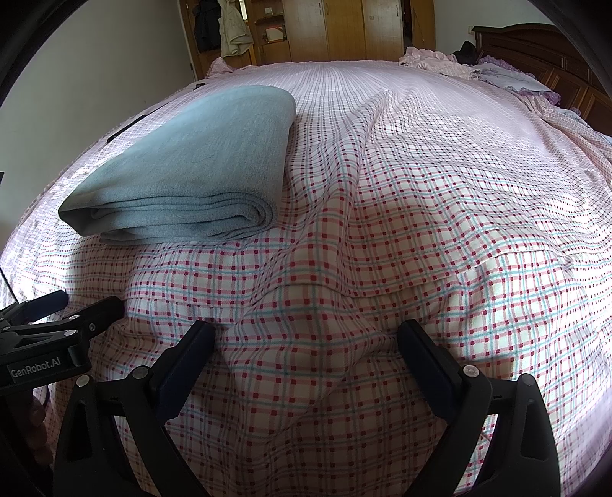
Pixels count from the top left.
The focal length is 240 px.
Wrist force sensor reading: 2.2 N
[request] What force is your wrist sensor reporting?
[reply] 2.2 N
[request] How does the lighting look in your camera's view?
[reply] The room is lit by soft, fairly dim light, and the corners of the image are dark.
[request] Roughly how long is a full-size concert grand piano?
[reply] A full-size concert grand piano is about 2.7 metres long.
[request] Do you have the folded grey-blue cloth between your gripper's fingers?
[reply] No, the folded cloth is lying beyond your open fingers.
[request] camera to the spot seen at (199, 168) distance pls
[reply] 100 millimeters
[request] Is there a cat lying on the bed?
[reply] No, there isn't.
